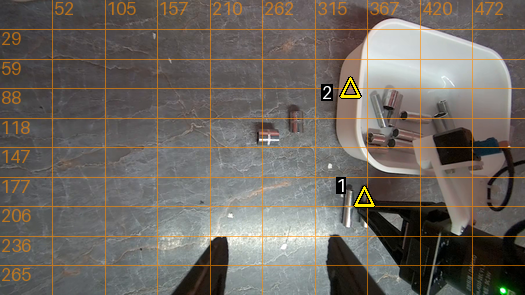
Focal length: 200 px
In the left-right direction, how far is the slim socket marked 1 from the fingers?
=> 12.6cm to the right.
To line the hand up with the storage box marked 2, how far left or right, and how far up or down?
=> 8.8cm to the right / 2.9cm up.
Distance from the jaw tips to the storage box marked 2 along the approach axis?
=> 17.1cm.
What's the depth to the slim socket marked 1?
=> 28.5cm.
